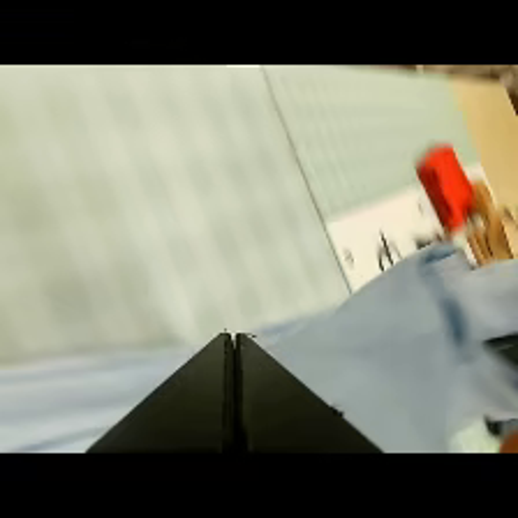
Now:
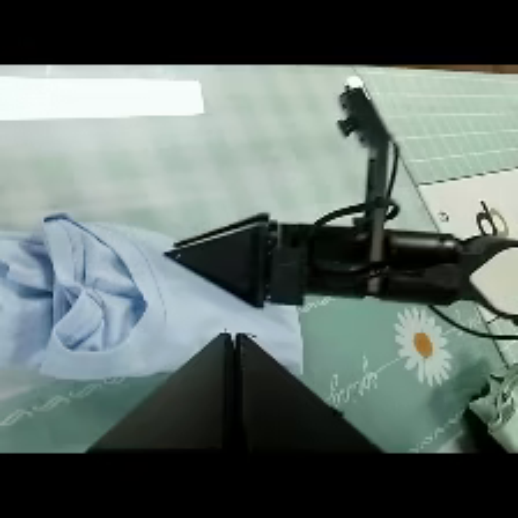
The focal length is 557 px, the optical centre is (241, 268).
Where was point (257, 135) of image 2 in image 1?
[140, 151]
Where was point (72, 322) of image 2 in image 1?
out of view
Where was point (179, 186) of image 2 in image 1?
[26, 237]
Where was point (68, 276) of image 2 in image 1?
out of view
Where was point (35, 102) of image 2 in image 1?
out of view
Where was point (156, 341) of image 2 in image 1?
out of view
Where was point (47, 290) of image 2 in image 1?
out of view
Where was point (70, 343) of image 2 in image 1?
out of view
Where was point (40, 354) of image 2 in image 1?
out of view
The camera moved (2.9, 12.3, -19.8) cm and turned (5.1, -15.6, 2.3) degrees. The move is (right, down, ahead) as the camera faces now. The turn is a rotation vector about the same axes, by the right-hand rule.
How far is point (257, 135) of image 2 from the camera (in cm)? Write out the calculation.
Match in image 1: (140, 151)
Lens distortion: small
With the camera's turn undone = (140, 151) rotated by (-5.1, 15.6, -2.3) degrees = (290, 204)
Shift in y = 204 − 135 = 69 px
Pixels from centre = 204 − 268 = -64 px
Depth = (focal length × move down − pixels from centre × move ahead) / shift = (557 × 12.3 − (-64) × (-19.8)) / 69 = (6851.1 − 1267.2) / 69 = 5583.9 / 69 = 80.9 cm
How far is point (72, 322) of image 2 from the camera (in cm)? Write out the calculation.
Match in image 1: out of view, so can't triangulate
Estimated depth ≈ 53.8 cm
